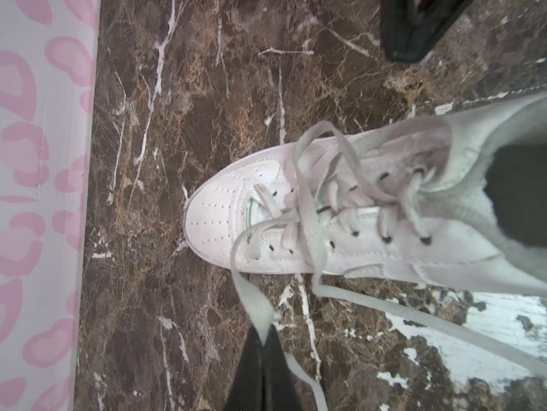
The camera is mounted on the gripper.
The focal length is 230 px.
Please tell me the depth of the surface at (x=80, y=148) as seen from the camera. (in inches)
13
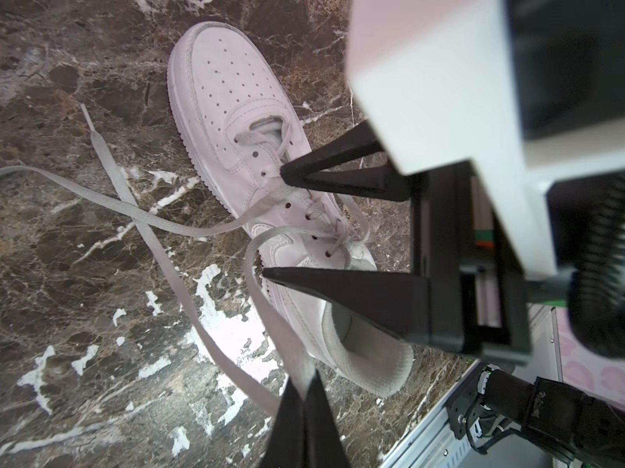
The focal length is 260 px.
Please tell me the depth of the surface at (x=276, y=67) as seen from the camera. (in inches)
10
